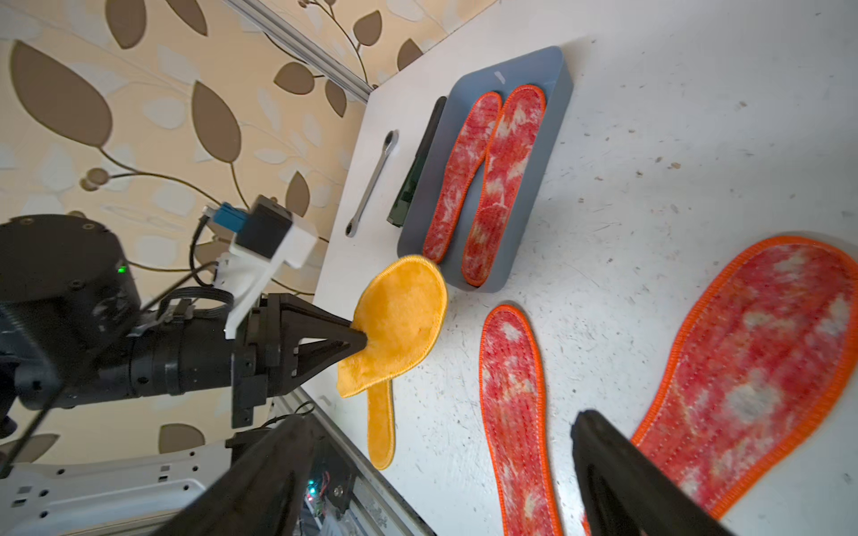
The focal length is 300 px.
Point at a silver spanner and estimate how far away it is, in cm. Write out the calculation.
Location: (391, 136)
Edges: (348, 236), (395, 130)
Apparent size = √((395 - 348)² + (236 - 130)²) = 116 px
Physical size ≈ 22.7 cm
Distance = focal length · physical size / apparent size = 300 · 22.7 / 116 = 58.7 cm
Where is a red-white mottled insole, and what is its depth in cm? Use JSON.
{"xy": [507, 155], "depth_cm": 36.7}
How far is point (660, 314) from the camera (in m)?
0.231
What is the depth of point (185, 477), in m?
0.382
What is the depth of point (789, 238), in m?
0.188
